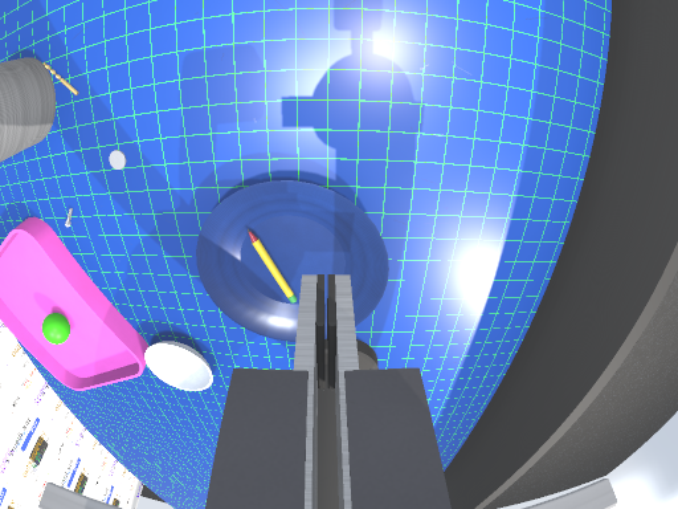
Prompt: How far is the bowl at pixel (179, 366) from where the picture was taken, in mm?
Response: Roughly 393 mm.

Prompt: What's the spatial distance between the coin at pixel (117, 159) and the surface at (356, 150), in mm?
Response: Roughly 209 mm.

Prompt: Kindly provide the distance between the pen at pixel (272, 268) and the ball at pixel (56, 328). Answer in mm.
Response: Roughly 317 mm.

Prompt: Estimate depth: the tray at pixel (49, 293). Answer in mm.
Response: Roughly 336 mm.

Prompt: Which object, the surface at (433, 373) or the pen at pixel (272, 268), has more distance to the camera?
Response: The surface at (433, 373).

